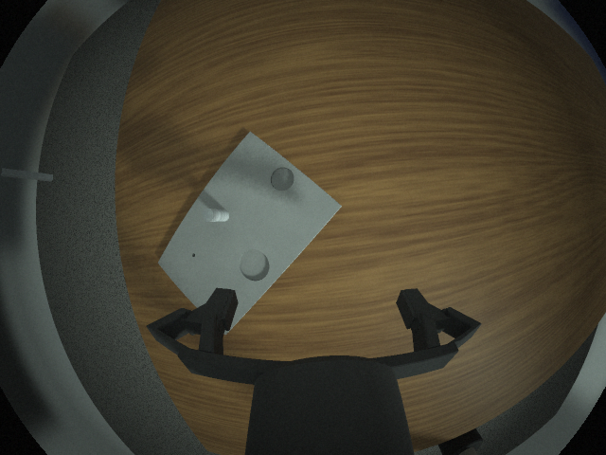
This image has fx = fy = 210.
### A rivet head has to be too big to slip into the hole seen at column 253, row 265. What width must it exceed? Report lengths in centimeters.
3 centimetres

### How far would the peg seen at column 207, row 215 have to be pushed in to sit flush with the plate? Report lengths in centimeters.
3 centimetres

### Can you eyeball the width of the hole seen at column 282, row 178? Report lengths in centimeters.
2 centimetres

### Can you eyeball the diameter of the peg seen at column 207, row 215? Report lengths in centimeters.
1 centimetre

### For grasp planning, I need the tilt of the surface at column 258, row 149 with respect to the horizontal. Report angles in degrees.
0 deg

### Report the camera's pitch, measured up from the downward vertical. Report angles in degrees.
6 deg

